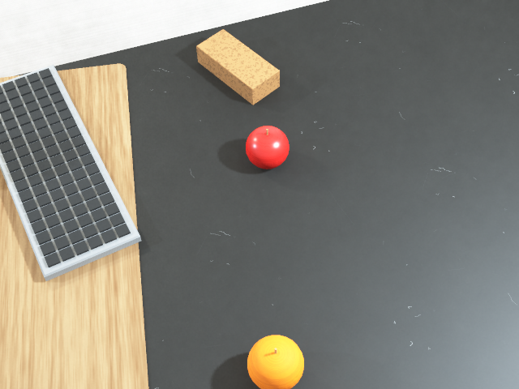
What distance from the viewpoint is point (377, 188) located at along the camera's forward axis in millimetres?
1047

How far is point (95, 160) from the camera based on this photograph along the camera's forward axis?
3.490 ft

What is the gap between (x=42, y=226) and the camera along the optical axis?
99.7 centimetres

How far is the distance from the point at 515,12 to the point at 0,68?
91.9 cm

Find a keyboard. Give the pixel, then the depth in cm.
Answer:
[58,177], 104.4 cm

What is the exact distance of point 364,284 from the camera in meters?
0.959

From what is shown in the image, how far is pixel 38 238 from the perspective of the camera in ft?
3.234

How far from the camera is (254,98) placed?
3.712ft

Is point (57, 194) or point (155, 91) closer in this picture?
point (57, 194)

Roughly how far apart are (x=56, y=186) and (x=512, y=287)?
1.999 feet

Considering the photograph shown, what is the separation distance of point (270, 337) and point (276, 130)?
1.012ft

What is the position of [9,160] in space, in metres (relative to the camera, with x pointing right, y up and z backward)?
(-0.348, 0.048, -1.063)

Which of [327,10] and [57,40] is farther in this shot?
[57,40]

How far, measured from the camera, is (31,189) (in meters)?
1.036

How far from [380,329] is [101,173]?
43.1cm

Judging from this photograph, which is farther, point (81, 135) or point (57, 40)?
point (57, 40)

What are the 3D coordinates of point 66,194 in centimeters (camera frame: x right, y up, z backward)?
(-25.9, 0.1, -102.7)

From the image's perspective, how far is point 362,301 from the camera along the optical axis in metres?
0.946
